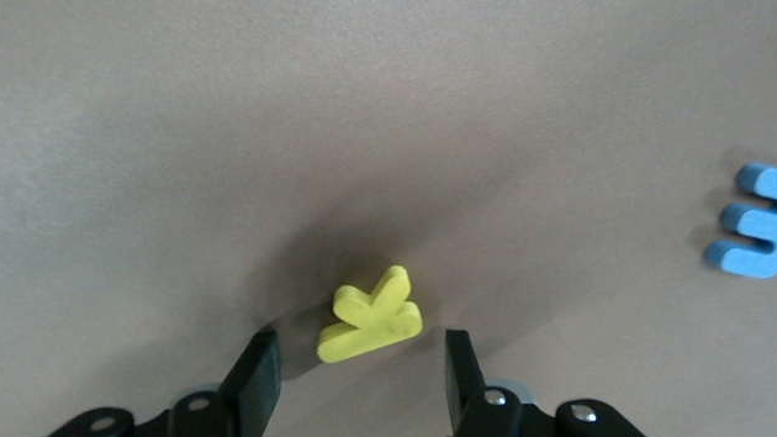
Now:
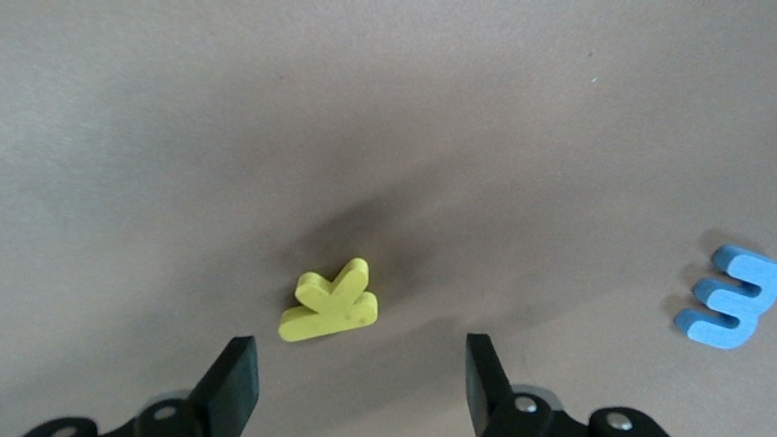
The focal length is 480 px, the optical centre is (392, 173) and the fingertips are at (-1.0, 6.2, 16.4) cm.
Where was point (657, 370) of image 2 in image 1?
[694, 315]
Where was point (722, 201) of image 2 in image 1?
[738, 116]
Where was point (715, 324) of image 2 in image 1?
[750, 250]
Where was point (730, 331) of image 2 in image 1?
[767, 257]
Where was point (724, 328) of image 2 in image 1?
[760, 255]
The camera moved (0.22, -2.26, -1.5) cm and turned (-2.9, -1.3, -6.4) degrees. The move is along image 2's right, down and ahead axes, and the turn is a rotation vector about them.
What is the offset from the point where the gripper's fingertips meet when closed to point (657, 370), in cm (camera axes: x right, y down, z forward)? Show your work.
Match in image 1: (694, 315)
Lens distortion: small
Corrected for the turn = (694, 315) rotated by (2.9, 1.3, 6.4) degrees = (688, 324)
Parallax in y = 324 - 370 = -46 px
Pixels from centre = 324 - 173 = 151 px
Depth = (focal length * move down - pixels from centre * move ahead) / parallax = (480 * (-2.26) - 151 * (-1.5)) / (-46) = (-1084.8 - (-226.5)) / (-46) = -858.3 / (-46) = 18.7 cm
Right of the camera ≈ 10.5 cm
Down from the camera ≈ 7.8 cm
Offset = (right, down, depth) - fingertips = (10.5, 7.8, 18.7) - (-1.0, 6.2, 16.4) = (11.5, 1.6, 2.3) cm
Between the fingers? no
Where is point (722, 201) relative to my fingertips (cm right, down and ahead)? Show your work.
Match in image 1: (738, 116)
Lens distortion: small
Corrected for the turn = (738, 116) rotated by (2.9, 1.3, 6.4) degrees = (762, 131)
Parallax in y = 131 - 201 = -70 px
Pixels from centre = 131 - 173 = -42 px
Depth = (focal length * move down - pixels from centre * move ahead) / parallax = (480 * (-2.26) - (-42) * (-1.5)) / (-70) = (-1084.8 - 63) / (-70) = -1147.8 / (-70) = 16.4 cm
Right of the camera = (x - centre x) * depth / focal length = (722 - 392) * 16.4 / 480 = 11.3 cm
Down from the camera = (y - centre y) * depth / focal length = (201 - 173) * 16.4 / 480 = 1.0 cm
Offset = (right, down, depth) - fingertips = (11.3, 1.0, 16.4) - (-1.0, 6.2, 16.4) = (12.3, -5.2, 0.0) cm
Between the fingers? no
